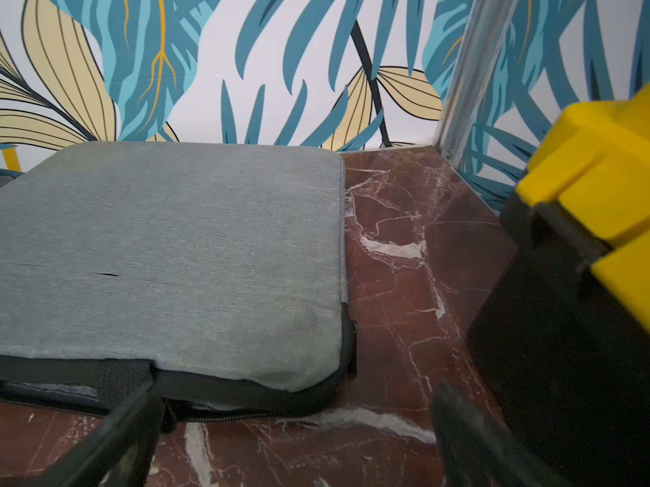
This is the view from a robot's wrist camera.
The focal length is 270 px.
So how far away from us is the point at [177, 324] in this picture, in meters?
0.175 meters

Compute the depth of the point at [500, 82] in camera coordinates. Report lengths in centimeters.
38.4 centimeters

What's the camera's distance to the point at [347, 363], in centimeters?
17.7 centimeters

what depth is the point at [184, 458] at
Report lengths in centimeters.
15.9 centimeters

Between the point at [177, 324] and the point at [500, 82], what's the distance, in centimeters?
46.0 centimeters

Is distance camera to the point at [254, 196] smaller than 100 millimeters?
No

